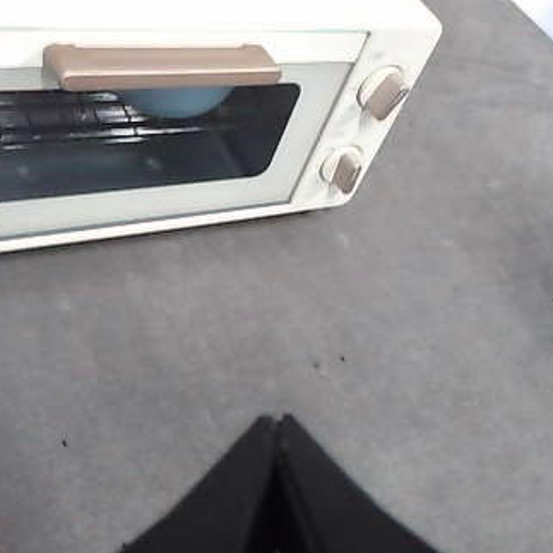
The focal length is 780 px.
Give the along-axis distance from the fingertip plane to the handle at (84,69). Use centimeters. 29.0 centimeters
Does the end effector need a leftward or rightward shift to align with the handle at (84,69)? Left
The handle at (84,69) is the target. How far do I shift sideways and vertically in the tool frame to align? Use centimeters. Left: 9.6 centimeters and up: 3.6 centimeters
